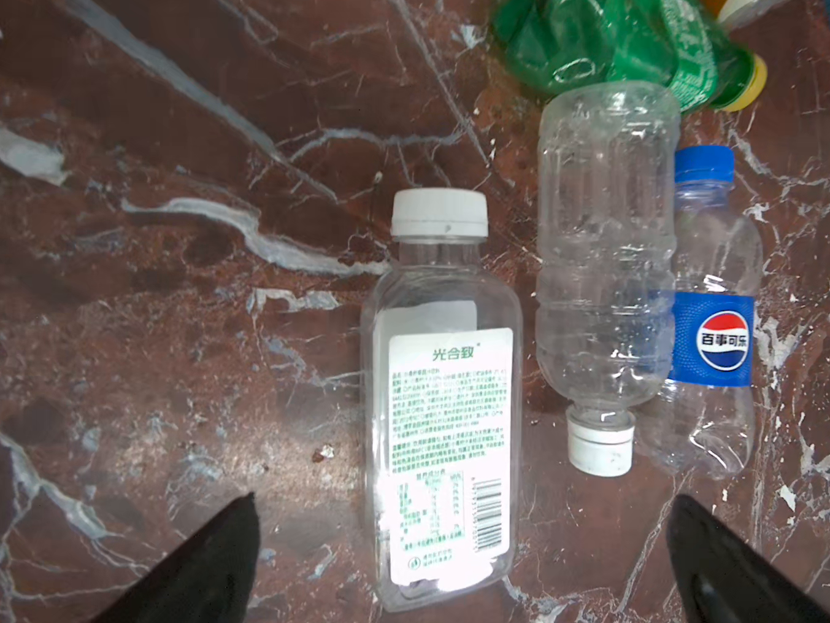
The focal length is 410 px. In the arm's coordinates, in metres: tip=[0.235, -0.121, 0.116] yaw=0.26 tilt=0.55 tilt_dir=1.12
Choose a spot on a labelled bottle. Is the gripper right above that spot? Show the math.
Labelled bottle: pixel (443, 406)
Spot straight below the gripper: (390, 420)
Gap right in the picture: about 0.021 m
Gap up in the picture: about 0.003 m
Picture right, in the arm's axes = (cos(yaw), sin(yaw)) = (cos(0.26), sin(0.26)) = (0.966, 0.257)
Picture up, in the arm's axes = (-sin(yaw), cos(yaw)) = (-0.257, 0.966)
Move = gap right * picture right + gap up * picture up = 0.021 * (0.966, 0.257) + 0.003 * (-0.257, 0.966) = (0.020, 0.008) m
Target = tip + move = (0.235, -0.121) + (0.020, 0.008) = (0.255, -0.113) m
Length of the move = sqrt(0.020^2 + 0.008^2) = 0.022 m
Lined up (within 0.02 m)? 0.022 >= 0.02, so no
